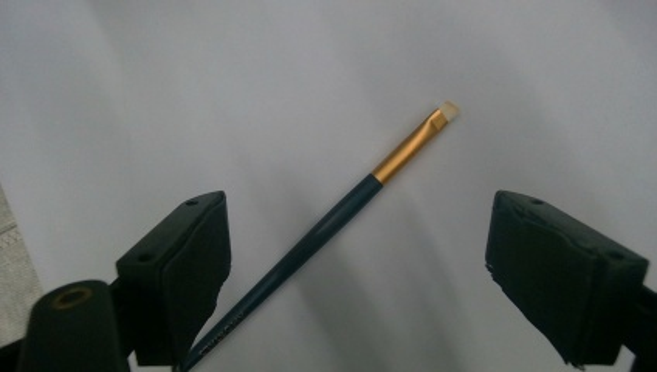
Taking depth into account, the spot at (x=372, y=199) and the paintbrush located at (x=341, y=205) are 0.013 m apart.
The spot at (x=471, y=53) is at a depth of 0.135 m.
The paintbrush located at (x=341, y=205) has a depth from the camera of 0.130 m.
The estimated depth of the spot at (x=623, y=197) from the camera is 0.127 m.
